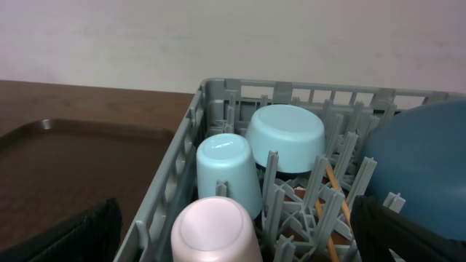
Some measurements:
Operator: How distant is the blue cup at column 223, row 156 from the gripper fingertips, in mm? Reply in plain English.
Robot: From the end effector fingertips to the blue cup at column 223, row 156 it is 134 millimeters.
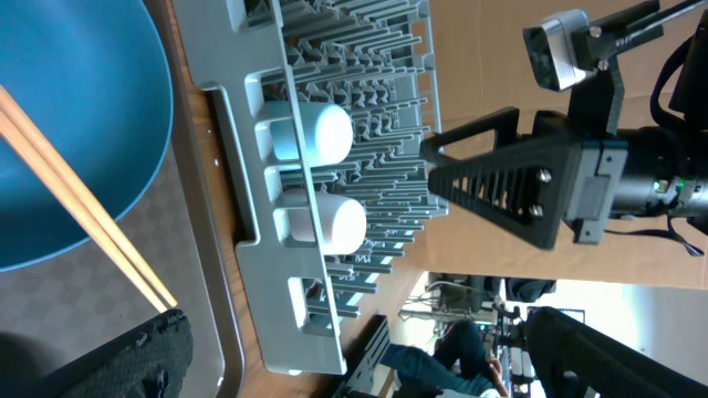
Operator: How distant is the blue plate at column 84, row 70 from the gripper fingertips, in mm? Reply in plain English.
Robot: From the end effector fingertips to the blue plate at column 84, row 70 it is 256 millimeters.
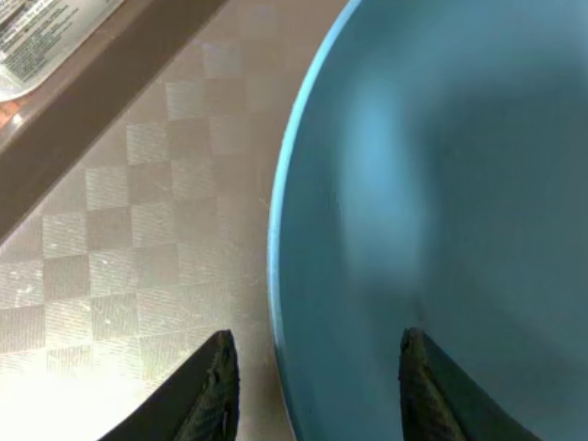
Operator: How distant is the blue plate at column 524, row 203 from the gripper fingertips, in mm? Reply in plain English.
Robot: From the end effector fingertips to the blue plate at column 524, row 203 it is 92 millimeters.
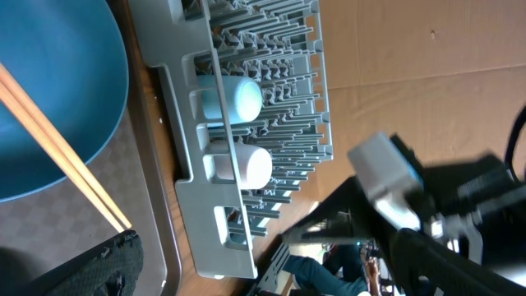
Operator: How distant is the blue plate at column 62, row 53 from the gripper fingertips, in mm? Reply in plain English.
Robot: From the end effector fingertips to the blue plate at column 62, row 53 it is 256 millimeters.
